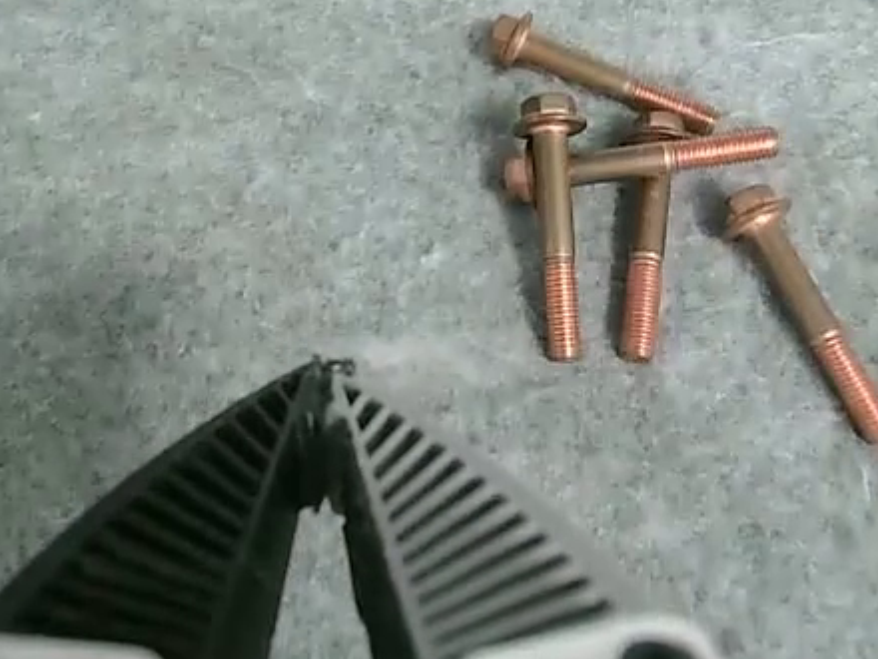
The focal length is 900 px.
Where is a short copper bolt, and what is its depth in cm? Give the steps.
Position in the image: (551, 116)
Endpoints: (549, 94), (549, 358)
Apparent size = 358 - 94 = 264 px
True size ≈ 7.4 cm
Distance = focal length · true size / apparent size = 900 · 7.4 / 264 = 25.2 cm
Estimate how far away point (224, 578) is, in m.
0.090
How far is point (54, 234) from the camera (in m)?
0.272
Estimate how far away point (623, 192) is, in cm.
27.2
